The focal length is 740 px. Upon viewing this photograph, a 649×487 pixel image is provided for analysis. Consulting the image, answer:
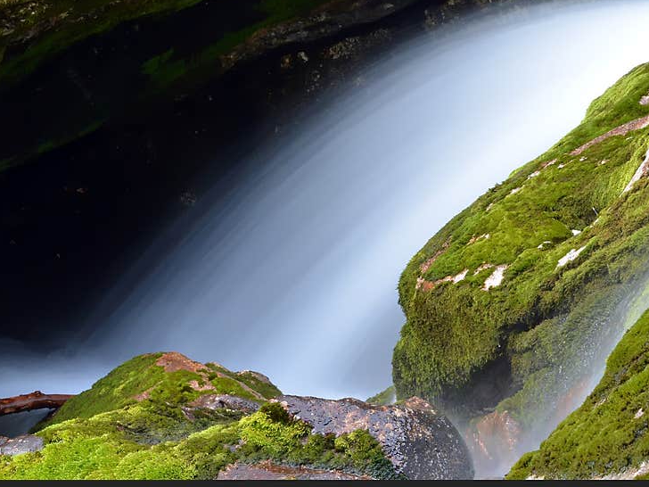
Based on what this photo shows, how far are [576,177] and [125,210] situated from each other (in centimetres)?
1972

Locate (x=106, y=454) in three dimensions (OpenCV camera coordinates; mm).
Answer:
(-3277, 3170, 11046)

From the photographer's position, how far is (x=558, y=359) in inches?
549

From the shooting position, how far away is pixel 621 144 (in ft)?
61.7

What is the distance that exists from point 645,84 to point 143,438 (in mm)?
17718

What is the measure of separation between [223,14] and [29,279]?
13.8 metres

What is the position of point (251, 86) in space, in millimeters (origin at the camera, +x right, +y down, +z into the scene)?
(-3038, -6570, 31023)

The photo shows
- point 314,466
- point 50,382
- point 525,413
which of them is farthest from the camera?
point 50,382

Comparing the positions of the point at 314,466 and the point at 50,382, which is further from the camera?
the point at 50,382

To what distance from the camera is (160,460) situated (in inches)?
415

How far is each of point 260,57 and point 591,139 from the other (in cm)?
1414

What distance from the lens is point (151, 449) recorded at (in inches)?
435

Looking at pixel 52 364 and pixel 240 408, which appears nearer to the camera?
pixel 240 408

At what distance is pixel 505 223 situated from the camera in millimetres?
18430

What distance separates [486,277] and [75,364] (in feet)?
67.8

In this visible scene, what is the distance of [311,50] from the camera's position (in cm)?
3078

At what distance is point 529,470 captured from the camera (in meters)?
8.62

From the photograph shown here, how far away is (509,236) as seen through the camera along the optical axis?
17720 mm

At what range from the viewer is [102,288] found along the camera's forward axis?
3236 centimetres

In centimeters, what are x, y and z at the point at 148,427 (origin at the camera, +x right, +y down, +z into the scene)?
(-315, 329, 1317)

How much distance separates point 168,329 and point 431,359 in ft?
57.4
